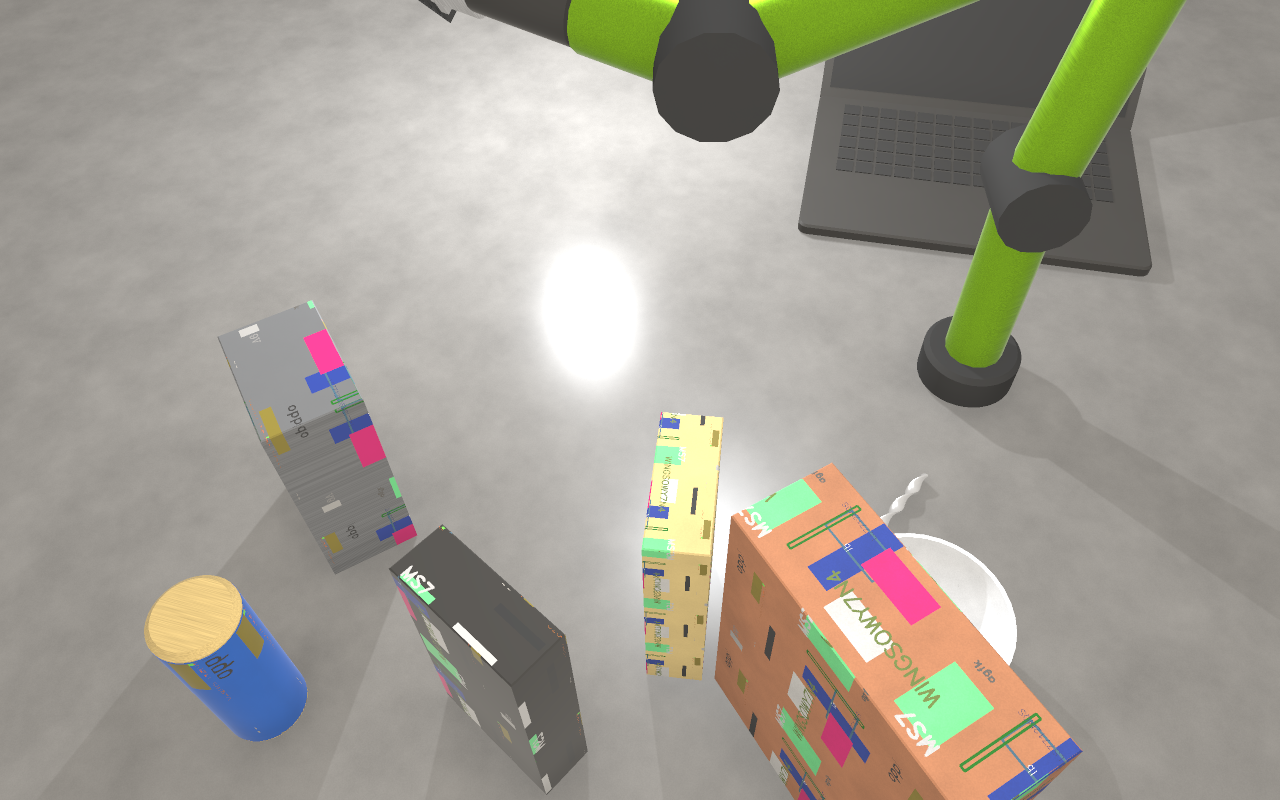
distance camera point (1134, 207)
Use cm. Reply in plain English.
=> Estimated at 90.7 cm.
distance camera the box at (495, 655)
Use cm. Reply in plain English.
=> Estimated at 46.8 cm.
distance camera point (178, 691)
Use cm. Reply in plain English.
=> Estimated at 64.3 cm.
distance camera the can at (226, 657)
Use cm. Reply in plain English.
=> Estimated at 53.3 cm.
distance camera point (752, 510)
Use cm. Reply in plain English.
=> Estimated at 47.9 cm.
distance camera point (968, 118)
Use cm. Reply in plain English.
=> Estimated at 99.7 cm.
